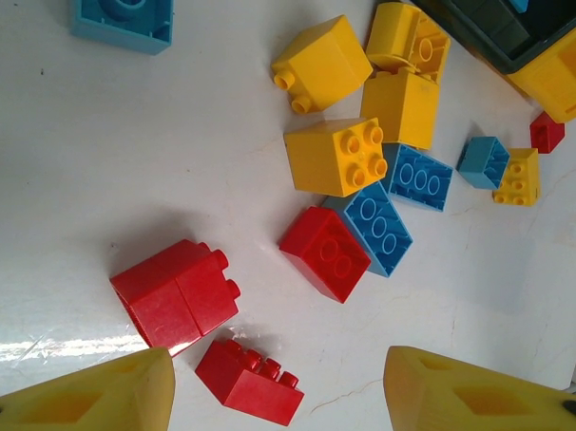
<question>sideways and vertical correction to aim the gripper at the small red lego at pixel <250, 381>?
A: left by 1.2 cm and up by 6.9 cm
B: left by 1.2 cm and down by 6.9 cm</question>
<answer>B</answer>
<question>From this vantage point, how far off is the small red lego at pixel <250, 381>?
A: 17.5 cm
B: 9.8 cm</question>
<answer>A</answer>
